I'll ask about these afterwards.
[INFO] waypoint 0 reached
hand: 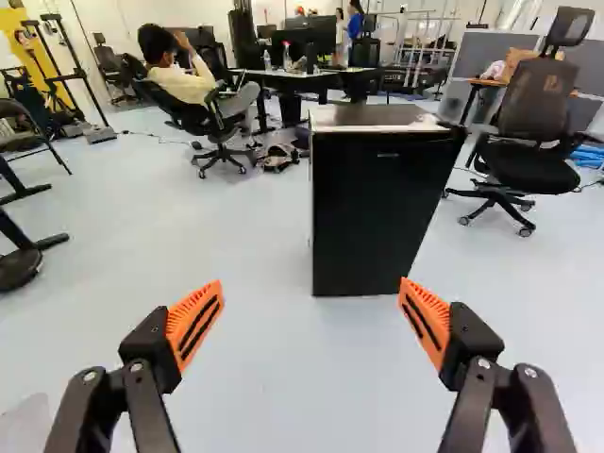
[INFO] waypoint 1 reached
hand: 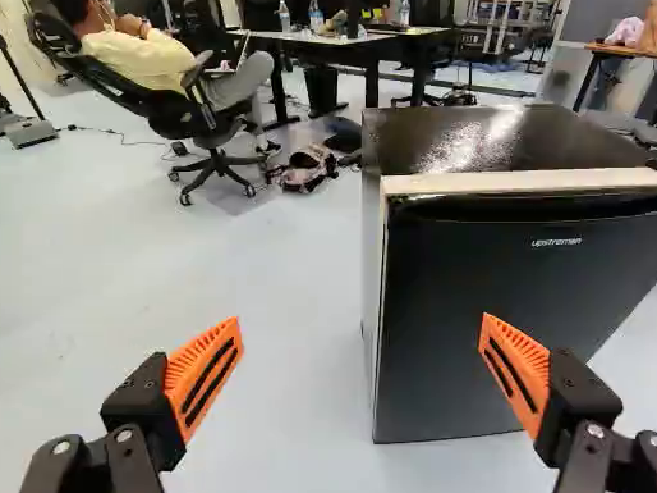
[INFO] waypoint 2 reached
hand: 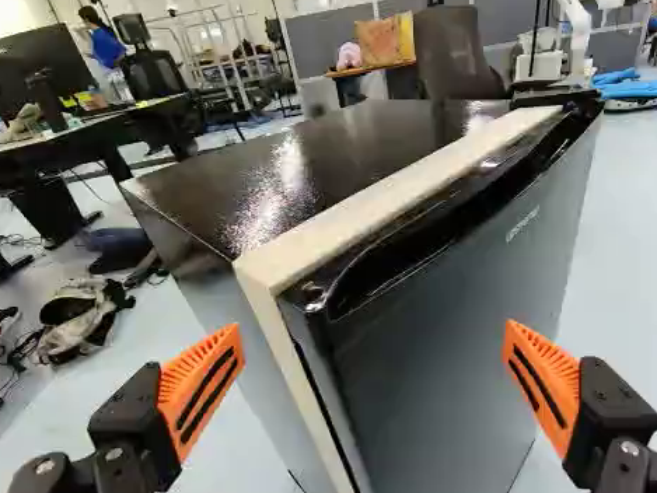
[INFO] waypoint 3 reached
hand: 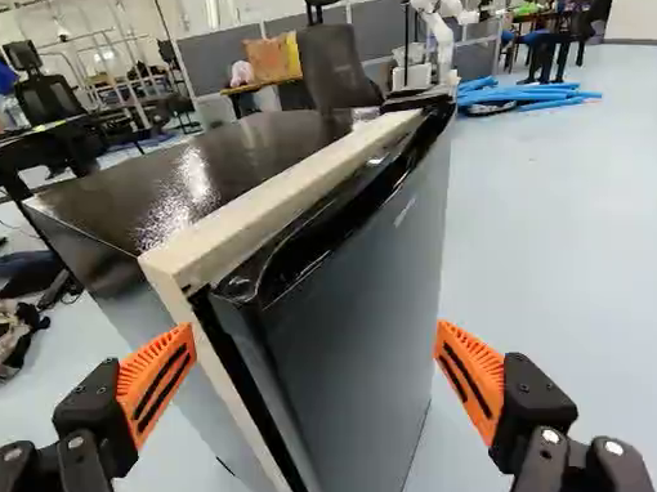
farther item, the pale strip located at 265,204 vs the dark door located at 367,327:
the dark door
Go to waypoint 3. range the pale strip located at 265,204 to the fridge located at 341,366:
0.2 metres
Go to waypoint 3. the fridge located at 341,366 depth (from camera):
0.3 metres
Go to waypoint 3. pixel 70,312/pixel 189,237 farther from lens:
pixel 70,312
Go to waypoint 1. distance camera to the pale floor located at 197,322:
1.3 metres
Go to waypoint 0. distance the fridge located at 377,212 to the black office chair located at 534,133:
1.4 metres
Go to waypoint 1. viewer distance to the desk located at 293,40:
1.7 metres
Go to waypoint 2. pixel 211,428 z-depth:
1.0 metres
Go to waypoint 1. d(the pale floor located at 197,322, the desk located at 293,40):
1.5 metres
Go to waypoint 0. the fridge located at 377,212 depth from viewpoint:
0.8 metres
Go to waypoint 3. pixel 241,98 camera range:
3.1 metres
